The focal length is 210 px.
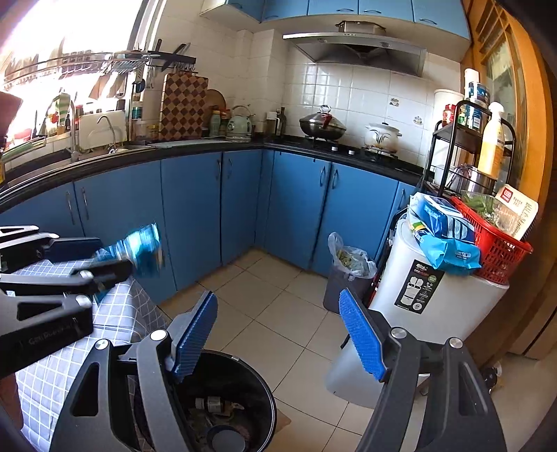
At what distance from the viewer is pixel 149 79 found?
2.805ft

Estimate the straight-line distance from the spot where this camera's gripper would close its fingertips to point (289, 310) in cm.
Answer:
107.0

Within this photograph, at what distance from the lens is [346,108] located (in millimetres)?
1379

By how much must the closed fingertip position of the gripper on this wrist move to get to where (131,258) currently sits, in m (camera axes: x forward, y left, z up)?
(0.007, 0.114, 0.020)

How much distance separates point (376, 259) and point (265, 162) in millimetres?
907

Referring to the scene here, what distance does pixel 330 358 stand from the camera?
868mm

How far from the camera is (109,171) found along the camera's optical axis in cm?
55.6

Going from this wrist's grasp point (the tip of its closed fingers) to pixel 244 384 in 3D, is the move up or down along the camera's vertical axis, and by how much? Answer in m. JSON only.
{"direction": "down", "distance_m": 0.237}

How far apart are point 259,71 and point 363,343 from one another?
186.8 cm

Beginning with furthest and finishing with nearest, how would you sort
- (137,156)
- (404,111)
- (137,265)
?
(404,111) → (137,156) → (137,265)

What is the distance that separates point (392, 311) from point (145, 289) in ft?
3.299

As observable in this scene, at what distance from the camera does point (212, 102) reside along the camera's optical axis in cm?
134.4

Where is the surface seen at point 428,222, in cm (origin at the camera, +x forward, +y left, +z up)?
(40.1, -34.1, 3.2)

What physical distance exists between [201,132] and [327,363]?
1528 mm

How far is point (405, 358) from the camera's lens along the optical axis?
62mm

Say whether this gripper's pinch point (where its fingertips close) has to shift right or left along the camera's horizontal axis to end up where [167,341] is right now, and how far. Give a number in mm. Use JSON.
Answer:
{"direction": "left", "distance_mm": 48}

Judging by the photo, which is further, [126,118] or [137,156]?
[126,118]

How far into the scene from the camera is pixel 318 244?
131.8cm

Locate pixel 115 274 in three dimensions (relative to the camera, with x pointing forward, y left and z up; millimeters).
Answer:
(115, 112, -26)

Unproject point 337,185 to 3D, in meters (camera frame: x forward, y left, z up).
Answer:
(1.126, -0.328, 0.279)

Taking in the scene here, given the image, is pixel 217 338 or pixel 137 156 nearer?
pixel 137 156

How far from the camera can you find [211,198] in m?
1.070

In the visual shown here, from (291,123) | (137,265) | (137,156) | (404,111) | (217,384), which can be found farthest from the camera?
(291,123)

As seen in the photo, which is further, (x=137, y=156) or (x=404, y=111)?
(x=404, y=111)

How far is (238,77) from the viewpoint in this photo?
1.388m

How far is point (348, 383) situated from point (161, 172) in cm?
111.0

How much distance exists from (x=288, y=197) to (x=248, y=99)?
37.14 inches
